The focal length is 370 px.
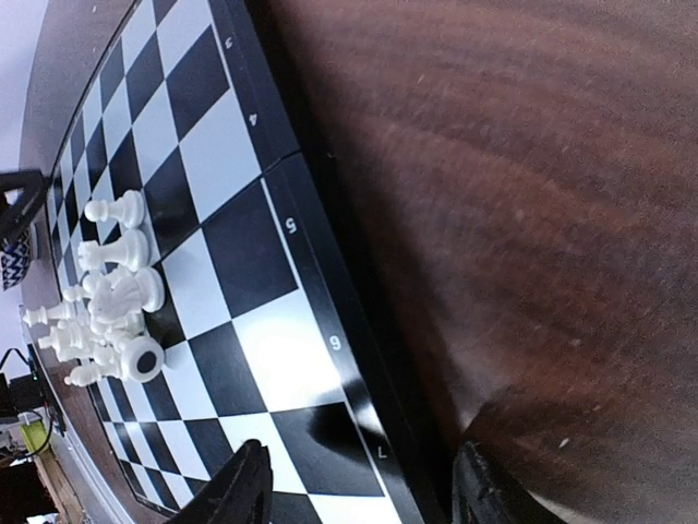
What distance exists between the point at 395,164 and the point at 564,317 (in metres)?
0.057

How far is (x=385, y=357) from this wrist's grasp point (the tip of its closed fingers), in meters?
0.030

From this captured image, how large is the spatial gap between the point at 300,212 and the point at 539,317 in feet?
0.213

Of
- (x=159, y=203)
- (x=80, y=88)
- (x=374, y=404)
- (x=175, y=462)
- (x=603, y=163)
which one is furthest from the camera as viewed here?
(x=80, y=88)

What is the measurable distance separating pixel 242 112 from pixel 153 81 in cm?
7.2

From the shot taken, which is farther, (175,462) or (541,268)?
(175,462)

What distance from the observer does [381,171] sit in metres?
0.096

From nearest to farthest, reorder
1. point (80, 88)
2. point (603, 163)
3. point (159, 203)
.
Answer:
point (603, 163) → point (159, 203) → point (80, 88)

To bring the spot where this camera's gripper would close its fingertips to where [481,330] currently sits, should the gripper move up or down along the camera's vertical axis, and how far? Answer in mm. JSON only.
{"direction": "up", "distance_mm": 37}

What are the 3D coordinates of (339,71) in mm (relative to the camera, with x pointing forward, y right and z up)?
(98, -4, 55)

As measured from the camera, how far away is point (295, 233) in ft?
0.318

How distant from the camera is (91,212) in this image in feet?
0.452

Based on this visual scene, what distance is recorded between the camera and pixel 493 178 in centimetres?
8.1

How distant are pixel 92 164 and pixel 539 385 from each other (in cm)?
25.1

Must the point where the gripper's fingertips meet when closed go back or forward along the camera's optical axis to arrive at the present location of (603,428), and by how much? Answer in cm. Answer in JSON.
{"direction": "back", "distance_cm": 2.1}

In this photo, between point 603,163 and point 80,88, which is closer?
point 603,163

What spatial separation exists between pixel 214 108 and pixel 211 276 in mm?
57

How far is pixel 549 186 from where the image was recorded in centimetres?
7.4

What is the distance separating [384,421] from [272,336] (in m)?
0.041

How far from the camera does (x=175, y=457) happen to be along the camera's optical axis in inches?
6.54

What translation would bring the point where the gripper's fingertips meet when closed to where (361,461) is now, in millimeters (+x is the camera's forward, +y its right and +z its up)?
(2, 0, -3)

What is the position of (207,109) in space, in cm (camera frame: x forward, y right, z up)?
(11.3, -5.0, 5.1)

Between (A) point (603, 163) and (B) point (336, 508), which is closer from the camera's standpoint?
(A) point (603, 163)

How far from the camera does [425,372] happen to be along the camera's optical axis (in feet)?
0.316

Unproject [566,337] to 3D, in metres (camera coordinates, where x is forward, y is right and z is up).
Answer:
(0.076, 0.050, -0.018)

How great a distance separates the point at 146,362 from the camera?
0.143 metres

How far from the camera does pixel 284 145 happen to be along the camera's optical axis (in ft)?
0.316
